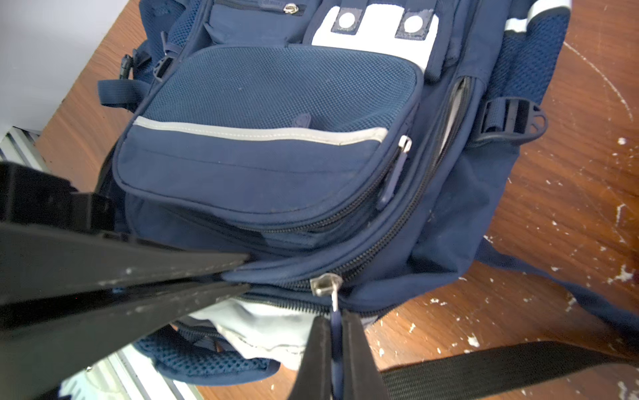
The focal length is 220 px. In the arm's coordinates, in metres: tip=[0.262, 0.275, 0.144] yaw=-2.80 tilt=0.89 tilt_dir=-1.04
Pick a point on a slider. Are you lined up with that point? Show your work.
Slider: pixel (325, 283)
Going straight down, the gripper lands at: (322, 325)
Gap right in the image ≈ 0.000 m
Gap up in the image ≈ 0.016 m
Image right, in the arm's axes = (cos(yaw), sin(yaw)) = (cos(-2.80), sin(-2.80)) = (-0.942, -0.335)
Image up, in the arm's axes = (-sin(yaw), cos(yaw)) = (0.335, -0.942)
Move = gap right · image right + gap up · image up = 0.000 · (-0.942, -0.335) + 0.016 · (0.335, -0.942) = (0.005, -0.015) m
New position = tip + move = (0.262, 0.275) + (0.005, -0.015) = (0.267, 0.260) m
Distance to move = √(0.005² + (-0.015)²) = 0.016 m
Lined up (within 0.02 m)? 0.016 < 0.02, so yes
